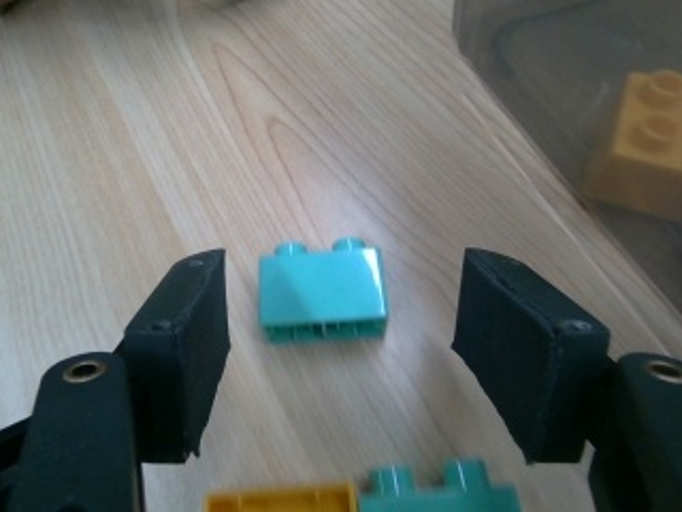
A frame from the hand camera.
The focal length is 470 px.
For my lab report, what is the width of the small teal plastic brick at pixel 325,304?
approx. 3.1 centimeters
How much is the distance from the orange brick at pixel 672,169 to the small teal plastic brick at pixel 325,304?
approx. 9.2 centimeters
Tell me how far into the scene the orange brick at pixel 672,169 sits, measured from the camera.
approx. 11.3 centimeters
